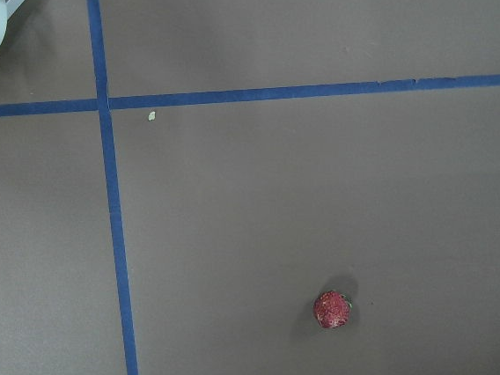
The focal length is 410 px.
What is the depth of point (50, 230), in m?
0.35
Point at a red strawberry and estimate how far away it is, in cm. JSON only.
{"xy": [331, 308], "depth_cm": 34.5}
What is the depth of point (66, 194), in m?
0.35
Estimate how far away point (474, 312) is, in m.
0.38
